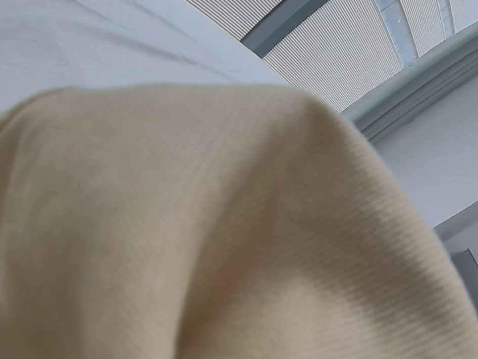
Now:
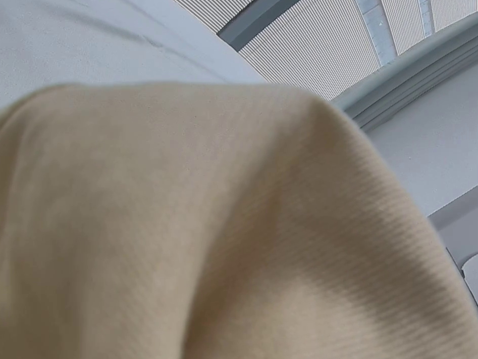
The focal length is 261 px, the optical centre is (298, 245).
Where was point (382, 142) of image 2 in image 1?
[404, 144]
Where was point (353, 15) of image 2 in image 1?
[373, 19]
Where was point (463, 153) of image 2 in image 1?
out of view
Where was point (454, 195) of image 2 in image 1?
[476, 197]
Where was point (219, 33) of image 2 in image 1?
[243, 41]
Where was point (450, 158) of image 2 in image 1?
[473, 159]
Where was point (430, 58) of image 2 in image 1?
[451, 59]
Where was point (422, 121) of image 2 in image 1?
[444, 122]
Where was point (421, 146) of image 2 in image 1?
[443, 148]
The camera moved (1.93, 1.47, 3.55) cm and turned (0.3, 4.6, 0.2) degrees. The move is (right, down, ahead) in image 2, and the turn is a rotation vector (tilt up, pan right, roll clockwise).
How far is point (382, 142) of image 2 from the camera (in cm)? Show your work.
Match in image 1: (404, 144)
Lens distortion: too large to triangulate
Depth by eye ≈ 170.8 cm
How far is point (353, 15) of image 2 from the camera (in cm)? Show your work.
Match in image 1: (373, 19)
Lens distortion: too large to triangulate
Depth by eye ≈ 104.1 cm
